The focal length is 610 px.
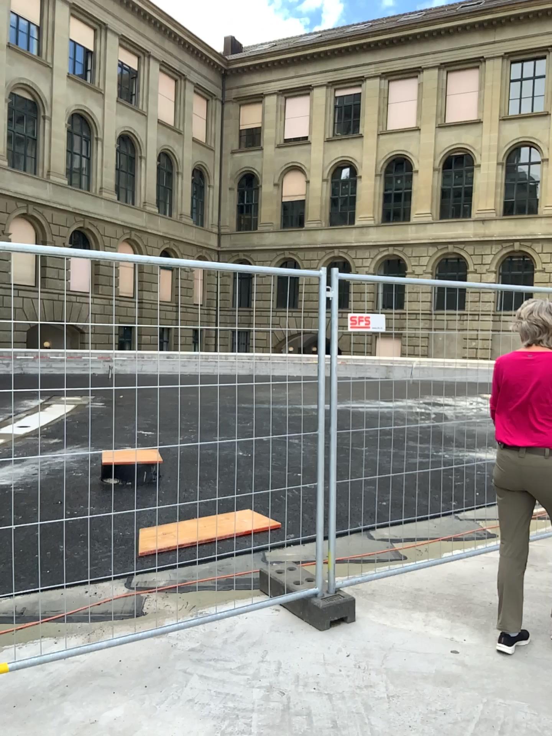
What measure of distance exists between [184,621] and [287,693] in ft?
2.74

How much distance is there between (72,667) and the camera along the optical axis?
2.90m

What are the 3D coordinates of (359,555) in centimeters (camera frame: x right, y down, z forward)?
(60, 137, 445)

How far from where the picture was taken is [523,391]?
3078mm

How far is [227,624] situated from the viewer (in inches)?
133

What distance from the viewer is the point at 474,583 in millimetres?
3947

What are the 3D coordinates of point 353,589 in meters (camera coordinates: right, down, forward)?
(0.48, 1.41, 3.86)

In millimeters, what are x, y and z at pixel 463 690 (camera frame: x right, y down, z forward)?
(835, 1458, 2758)

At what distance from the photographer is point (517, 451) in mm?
3109

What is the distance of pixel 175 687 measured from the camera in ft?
9.06

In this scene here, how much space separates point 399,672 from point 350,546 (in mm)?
1710

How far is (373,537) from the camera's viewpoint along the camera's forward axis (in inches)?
188

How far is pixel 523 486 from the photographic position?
3.07 m

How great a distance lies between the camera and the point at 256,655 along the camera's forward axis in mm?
3049
